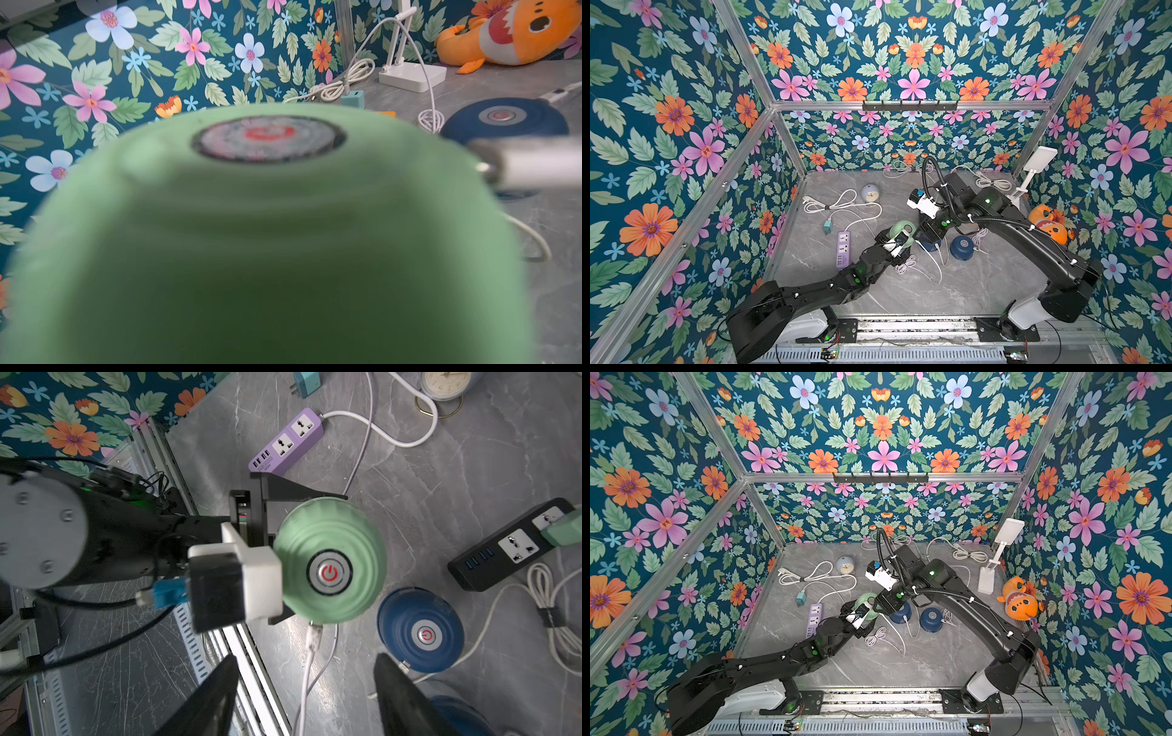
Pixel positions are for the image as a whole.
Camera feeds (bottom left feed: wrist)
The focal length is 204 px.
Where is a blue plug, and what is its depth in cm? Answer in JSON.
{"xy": [168, 593], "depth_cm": 10.4}
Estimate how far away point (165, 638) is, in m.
0.43
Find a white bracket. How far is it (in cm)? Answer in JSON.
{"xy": [261, 573], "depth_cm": 10.6}
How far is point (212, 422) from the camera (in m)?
0.49
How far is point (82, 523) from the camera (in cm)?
11.7
